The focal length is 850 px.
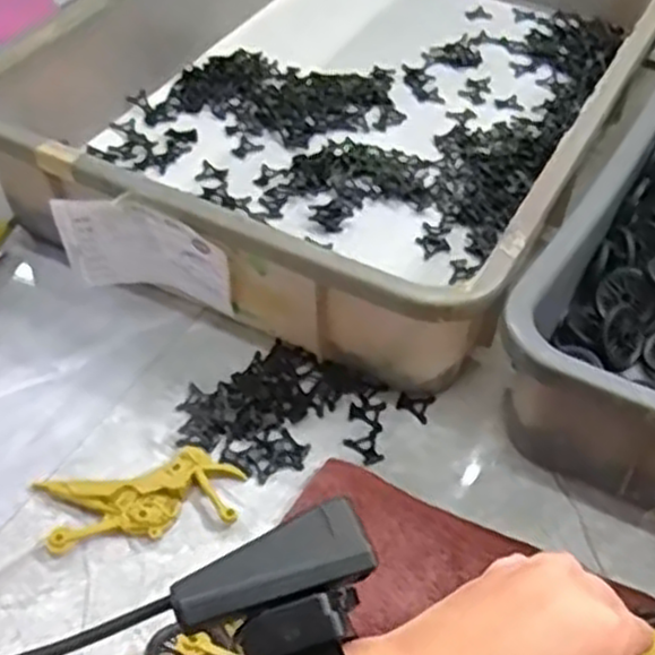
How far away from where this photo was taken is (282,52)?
2.451 ft

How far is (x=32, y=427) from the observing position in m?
0.49

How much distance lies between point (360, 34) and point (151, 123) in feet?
0.72

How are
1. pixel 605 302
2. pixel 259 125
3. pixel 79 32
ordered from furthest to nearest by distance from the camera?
pixel 259 125
pixel 79 32
pixel 605 302

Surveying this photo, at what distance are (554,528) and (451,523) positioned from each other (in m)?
0.06

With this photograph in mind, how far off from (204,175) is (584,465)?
0.35 m

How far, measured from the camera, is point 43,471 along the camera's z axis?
469 mm

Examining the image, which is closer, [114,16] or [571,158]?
[571,158]

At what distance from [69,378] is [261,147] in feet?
0.80

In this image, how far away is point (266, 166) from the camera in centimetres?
64.5

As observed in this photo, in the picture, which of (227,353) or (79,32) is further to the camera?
(79,32)

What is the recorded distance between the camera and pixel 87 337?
1.751ft

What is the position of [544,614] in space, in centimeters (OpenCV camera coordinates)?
(7.9, 10.5, 30.1)

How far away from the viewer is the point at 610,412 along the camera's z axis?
39.1 centimetres

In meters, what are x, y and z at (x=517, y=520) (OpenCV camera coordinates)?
(0.101, 0.103, 0.442)

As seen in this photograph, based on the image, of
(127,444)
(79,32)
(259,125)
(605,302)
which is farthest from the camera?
(259,125)

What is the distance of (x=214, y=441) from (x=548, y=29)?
20.86 inches

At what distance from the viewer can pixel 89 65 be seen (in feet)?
2.07

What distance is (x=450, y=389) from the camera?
504 mm

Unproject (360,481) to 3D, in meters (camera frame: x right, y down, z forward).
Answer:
(0.018, 0.083, 0.455)

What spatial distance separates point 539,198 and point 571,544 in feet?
0.63

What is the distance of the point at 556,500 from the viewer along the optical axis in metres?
0.45

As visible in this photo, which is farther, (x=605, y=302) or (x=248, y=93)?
(x=248, y=93)
